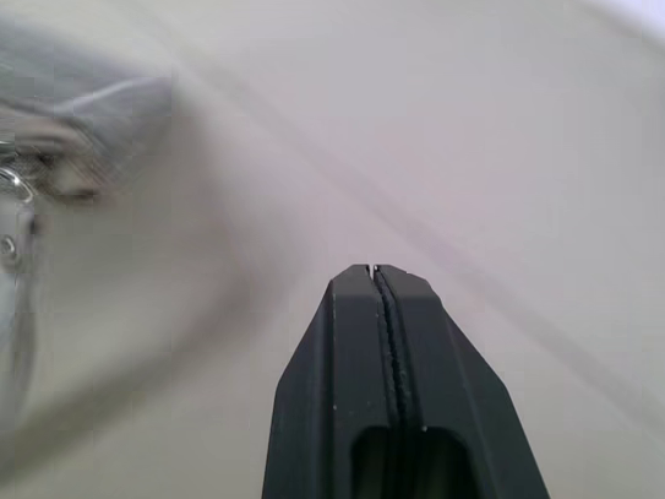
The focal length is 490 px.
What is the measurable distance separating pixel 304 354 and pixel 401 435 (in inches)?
0.68

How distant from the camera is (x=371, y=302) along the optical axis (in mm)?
76

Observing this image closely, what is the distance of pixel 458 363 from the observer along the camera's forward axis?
0.216ft

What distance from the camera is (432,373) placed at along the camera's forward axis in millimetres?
63

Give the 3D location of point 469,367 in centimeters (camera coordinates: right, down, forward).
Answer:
(1.9, 1.6, 6.6)

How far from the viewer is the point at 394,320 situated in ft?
0.236

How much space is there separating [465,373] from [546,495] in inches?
0.66

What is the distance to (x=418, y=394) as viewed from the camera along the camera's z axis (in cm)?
6.1

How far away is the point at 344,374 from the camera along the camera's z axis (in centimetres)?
6.3

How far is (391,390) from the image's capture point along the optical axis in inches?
2.49

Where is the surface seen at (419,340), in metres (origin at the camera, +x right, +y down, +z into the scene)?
(0.012, 0.013, 0.068)

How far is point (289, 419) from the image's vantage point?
0.198ft

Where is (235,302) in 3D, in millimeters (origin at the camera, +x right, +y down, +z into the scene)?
(-27, 15, 136)

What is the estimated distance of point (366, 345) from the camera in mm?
67
